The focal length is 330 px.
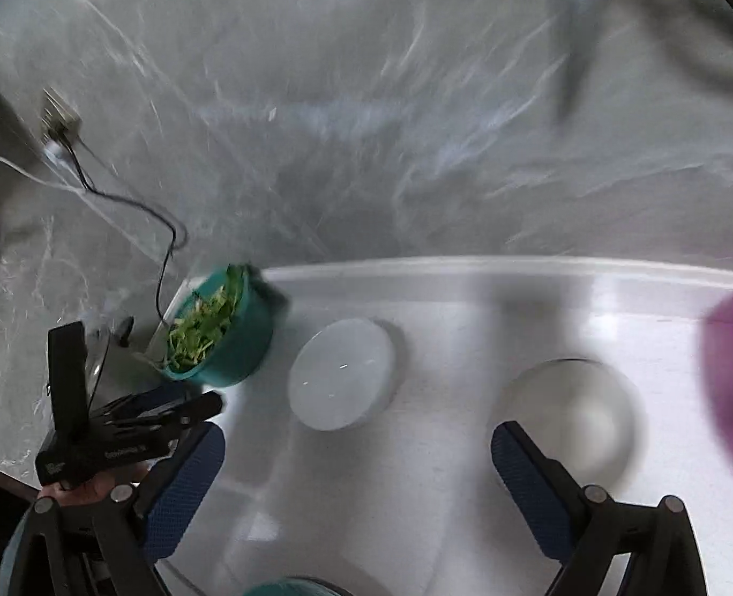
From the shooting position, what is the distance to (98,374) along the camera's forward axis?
32.8 centimetres

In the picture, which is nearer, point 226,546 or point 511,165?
point 511,165

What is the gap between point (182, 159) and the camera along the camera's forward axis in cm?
28.5

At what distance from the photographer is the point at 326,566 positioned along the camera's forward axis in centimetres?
24.0

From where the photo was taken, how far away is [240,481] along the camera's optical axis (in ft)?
1.14

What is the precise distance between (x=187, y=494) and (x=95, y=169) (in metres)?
0.51

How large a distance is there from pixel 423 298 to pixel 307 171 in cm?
18.4

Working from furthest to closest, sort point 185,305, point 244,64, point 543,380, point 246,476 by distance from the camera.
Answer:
point 185,305, point 246,476, point 543,380, point 244,64

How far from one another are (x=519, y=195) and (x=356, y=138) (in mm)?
123

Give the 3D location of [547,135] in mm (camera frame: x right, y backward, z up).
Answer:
(111, -162, 102)

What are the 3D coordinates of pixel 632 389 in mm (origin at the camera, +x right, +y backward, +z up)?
(230, -206, -72)

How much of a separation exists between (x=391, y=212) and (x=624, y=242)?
0.647 ft

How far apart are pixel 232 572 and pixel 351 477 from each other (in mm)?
214

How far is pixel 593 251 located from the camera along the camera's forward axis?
0.718ft

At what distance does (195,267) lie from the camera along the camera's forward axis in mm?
527

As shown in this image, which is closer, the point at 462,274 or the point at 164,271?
the point at 462,274

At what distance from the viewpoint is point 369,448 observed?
30.1 cm

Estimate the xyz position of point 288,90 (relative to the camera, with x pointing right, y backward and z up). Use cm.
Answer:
(-5.2, -19.4, 14.7)

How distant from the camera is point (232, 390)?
0.45 metres

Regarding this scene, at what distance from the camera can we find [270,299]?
0.49 m

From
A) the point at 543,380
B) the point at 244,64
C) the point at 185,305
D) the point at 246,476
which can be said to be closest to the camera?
the point at 244,64

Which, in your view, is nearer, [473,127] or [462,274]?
[473,127]

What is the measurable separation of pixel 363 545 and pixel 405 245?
28.7cm
